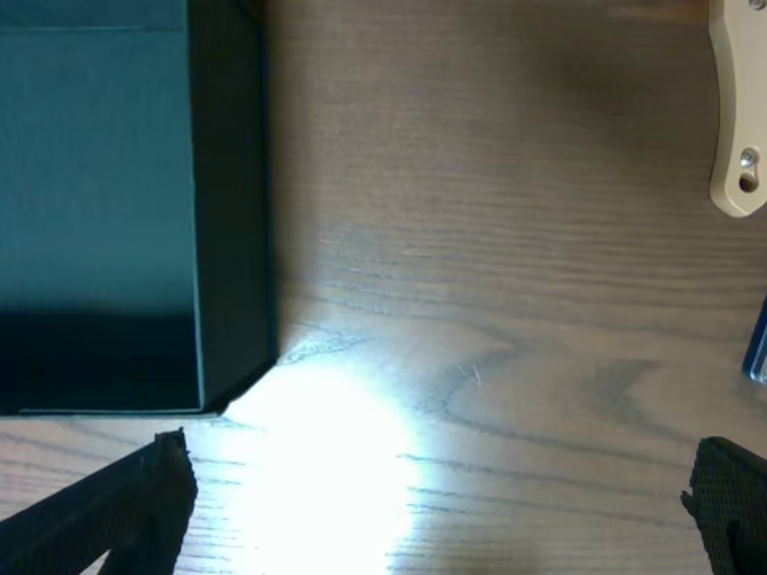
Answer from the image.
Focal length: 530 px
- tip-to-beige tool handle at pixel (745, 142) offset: 152 mm to the right, 29 mm up and 195 mm forward
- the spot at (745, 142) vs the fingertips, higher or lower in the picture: higher
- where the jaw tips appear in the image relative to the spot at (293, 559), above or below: above
